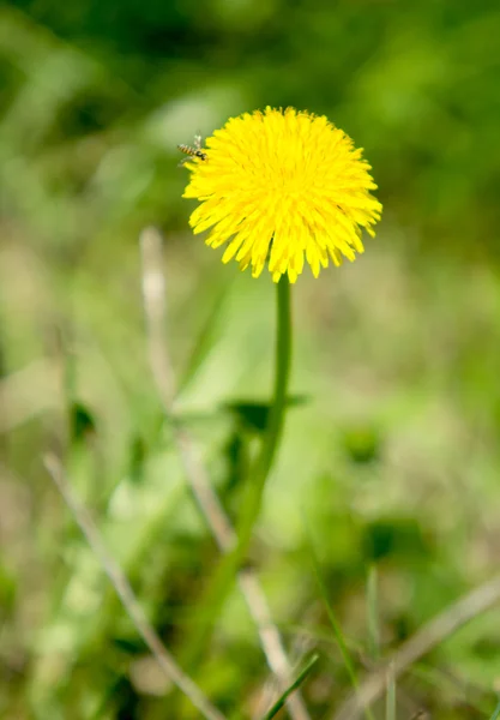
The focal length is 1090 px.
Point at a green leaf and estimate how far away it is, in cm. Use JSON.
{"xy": [291, 688], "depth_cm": 21.2}
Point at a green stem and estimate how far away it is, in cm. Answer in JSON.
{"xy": [251, 483], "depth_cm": 24.1}
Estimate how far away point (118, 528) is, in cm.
28.3
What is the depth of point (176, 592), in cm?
31.2
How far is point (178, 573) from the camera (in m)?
0.314
